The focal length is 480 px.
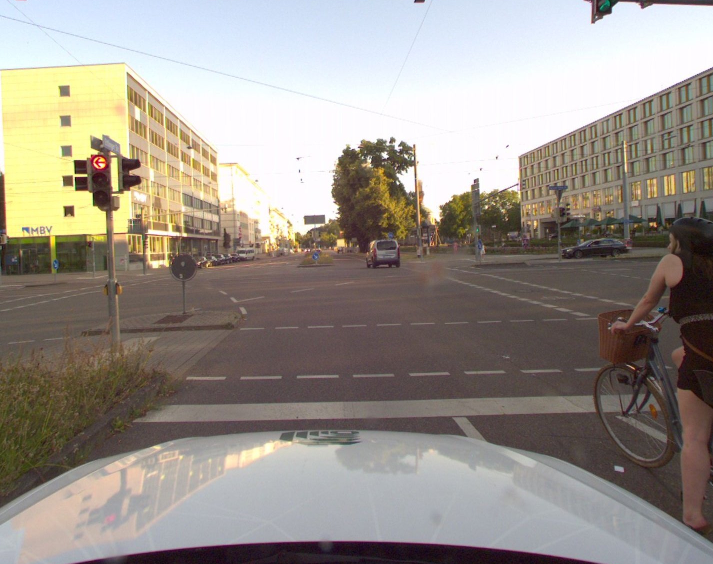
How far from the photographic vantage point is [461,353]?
7.32 m

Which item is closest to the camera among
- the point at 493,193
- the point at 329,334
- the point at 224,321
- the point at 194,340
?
the point at 194,340

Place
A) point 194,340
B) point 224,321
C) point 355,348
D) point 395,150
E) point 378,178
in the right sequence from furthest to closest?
point 395,150 > point 378,178 > point 224,321 > point 194,340 > point 355,348

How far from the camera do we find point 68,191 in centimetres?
5019

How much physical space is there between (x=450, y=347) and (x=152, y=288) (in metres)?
18.5

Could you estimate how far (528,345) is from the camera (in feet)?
25.9

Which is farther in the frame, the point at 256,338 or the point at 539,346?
the point at 256,338

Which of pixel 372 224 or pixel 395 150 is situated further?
pixel 395 150

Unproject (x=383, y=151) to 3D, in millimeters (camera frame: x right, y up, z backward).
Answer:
(3413, 17785, -66290)

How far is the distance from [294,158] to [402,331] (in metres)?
13.7

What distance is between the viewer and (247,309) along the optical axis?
1279 cm

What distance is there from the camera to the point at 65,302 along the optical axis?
55.8ft

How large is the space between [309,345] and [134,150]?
54740 millimetres

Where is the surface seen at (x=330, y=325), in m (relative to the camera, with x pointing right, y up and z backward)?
(-0.58, -0.87, -10.04)

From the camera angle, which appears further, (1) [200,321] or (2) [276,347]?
(1) [200,321]

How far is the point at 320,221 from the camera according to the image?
46.0 m

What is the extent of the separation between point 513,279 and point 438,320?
9.71 meters

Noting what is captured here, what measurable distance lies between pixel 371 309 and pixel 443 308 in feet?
5.95

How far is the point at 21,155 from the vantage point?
1949 inches

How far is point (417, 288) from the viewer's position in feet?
58.0

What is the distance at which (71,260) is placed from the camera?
46.3 m

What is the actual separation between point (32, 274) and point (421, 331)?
49.0 meters

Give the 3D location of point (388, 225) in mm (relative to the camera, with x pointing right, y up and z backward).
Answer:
(3626, 6829, -59824)
